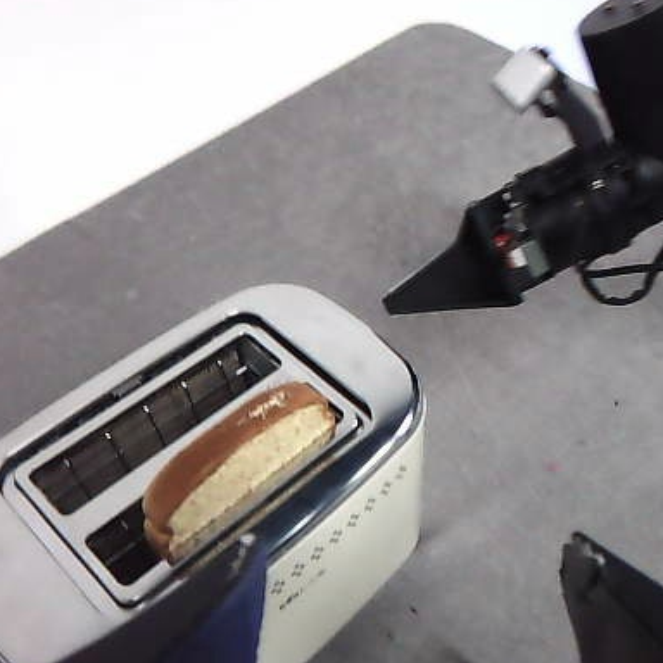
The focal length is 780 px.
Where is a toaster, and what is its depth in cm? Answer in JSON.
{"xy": [45, 558], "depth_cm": 37.8}
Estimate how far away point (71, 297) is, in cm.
72.0
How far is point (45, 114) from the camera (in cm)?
71.1
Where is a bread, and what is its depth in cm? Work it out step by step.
Location: (284, 423)
Endpoints: (146, 534), (319, 393)
Size in the image = sqrt((319 - 146)^2 + (534 - 393)^2) = 223 px
Physical size: about 10.4 cm
Distance = focal length * physical size / size in the image = 780 * 10.4 / 223 = 36.4 cm
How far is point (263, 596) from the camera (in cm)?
13.0
